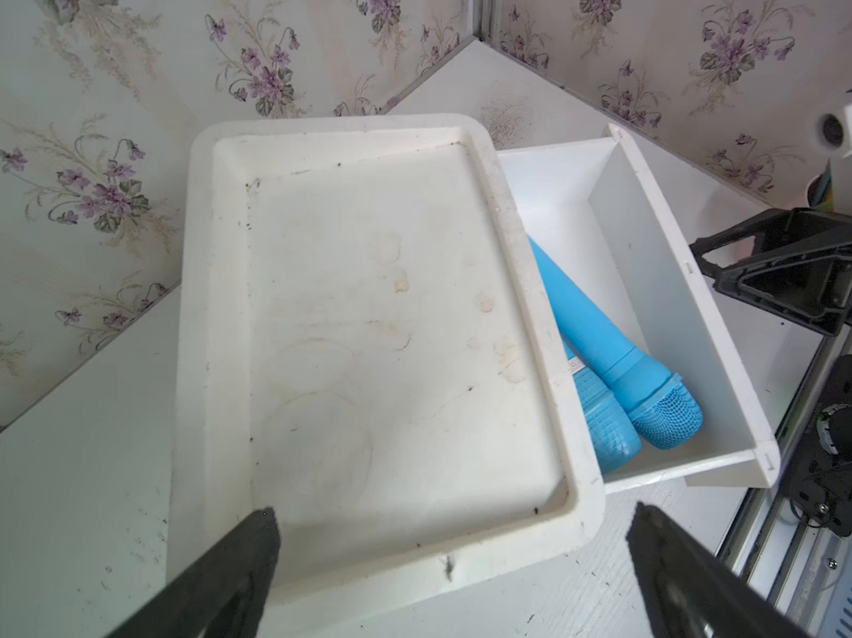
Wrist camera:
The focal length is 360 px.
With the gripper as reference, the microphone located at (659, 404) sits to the right.
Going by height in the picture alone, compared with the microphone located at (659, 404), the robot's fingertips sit lower.
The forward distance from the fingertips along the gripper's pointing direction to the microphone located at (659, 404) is 0.133 meters.
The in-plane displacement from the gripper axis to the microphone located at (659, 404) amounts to 0.137 meters right and 0.070 meters down.
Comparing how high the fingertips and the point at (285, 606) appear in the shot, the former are higher.
